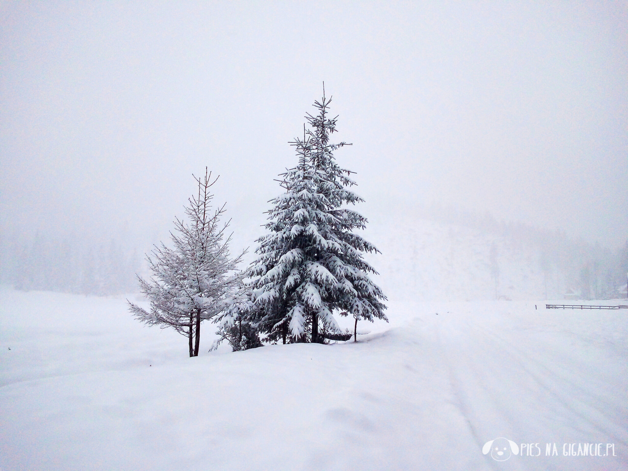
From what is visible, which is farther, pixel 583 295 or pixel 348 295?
pixel 583 295

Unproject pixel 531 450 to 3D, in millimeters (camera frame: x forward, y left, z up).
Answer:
(4801, -3842, -3790)

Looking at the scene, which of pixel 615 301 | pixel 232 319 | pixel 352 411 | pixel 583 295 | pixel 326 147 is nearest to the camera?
pixel 352 411

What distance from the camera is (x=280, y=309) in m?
11.6

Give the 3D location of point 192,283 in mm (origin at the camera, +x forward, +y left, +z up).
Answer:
(10078, 4517, -1797)

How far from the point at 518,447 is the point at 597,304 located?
49728 millimetres

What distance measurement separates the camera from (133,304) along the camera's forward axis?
9.92 m

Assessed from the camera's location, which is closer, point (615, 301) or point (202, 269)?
point (202, 269)

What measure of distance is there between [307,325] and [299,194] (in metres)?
5.60

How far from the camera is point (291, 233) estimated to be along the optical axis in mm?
10648

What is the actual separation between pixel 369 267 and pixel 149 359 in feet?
39.9

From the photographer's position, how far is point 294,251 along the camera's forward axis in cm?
1095

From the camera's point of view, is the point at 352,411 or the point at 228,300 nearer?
the point at 352,411

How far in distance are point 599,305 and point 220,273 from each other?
45761 millimetres

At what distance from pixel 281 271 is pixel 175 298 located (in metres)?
3.96

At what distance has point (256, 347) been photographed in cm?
998

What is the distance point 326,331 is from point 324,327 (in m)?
2.28

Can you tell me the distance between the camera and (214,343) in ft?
41.9

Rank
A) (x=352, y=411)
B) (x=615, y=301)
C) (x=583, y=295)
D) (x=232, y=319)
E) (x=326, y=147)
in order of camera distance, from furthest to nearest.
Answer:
1. (x=583, y=295)
2. (x=615, y=301)
3. (x=326, y=147)
4. (x=232, y=319)
5. (x=352, y=411)

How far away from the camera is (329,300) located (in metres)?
12.0

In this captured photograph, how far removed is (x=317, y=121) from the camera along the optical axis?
12.6 m

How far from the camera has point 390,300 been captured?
63625 mm

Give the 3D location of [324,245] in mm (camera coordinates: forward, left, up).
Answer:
(10586, -406, -387)
